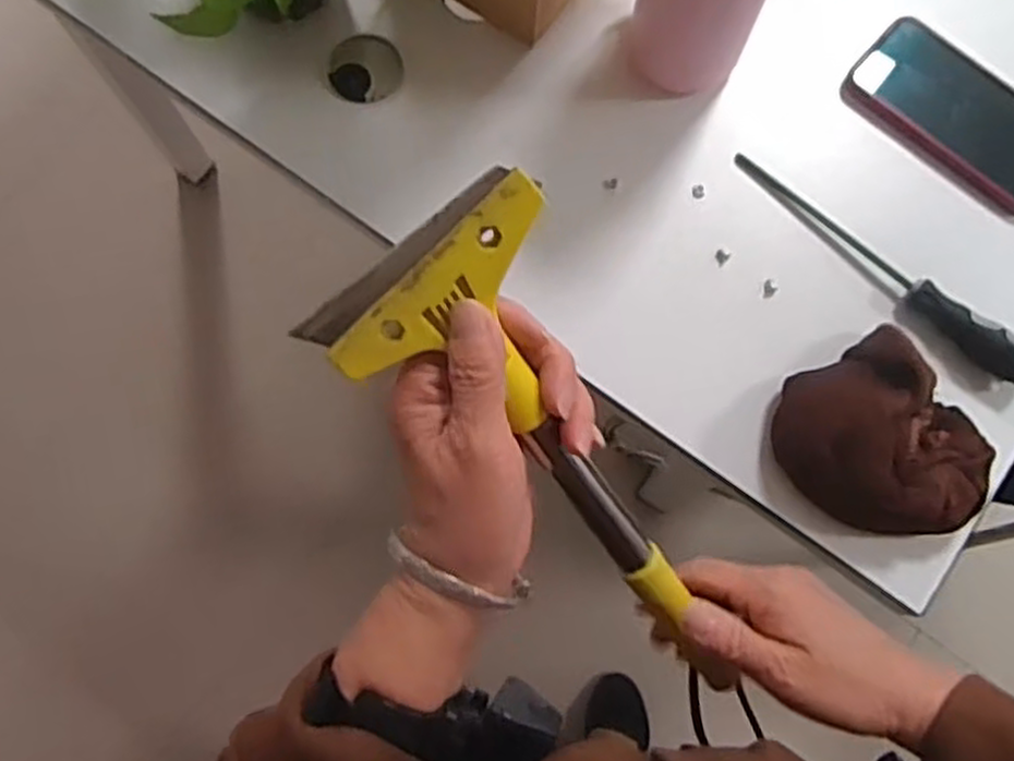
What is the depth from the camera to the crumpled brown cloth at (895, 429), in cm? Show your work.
Opposite edges: (820, 368), (947, 534)
True span parallel to the image plane: about 13.0 cm
Span in pixels = sqrt((947 - 820)^2 + (534 - 368)^2) = 209 px
Focal length: about 830 px
Distance = focal length * true span / span in pixels = 830 * 13.0 / 209 = 51.6 cm
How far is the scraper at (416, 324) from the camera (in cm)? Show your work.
Opposite edges: (307, 318), (689, 606)
True span parallel to the image plane: about 20.4 cm
Span in pixels = sqrt((689 - 307)^2 + (606 - 318)^2) = 478 px
Distance = focal length * true span / span in pixels = 830 * 20.4 / 478 = 35.4 cm
